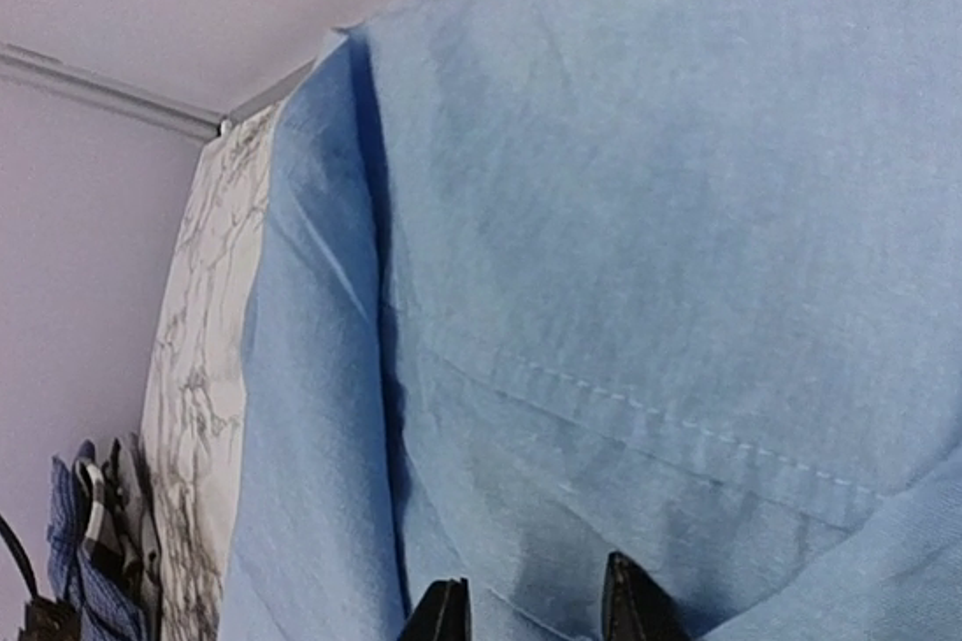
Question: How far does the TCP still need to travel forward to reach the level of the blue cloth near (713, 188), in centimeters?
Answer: 3.2 centimeters

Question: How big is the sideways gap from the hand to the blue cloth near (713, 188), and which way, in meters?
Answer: Right by 0.030 meters

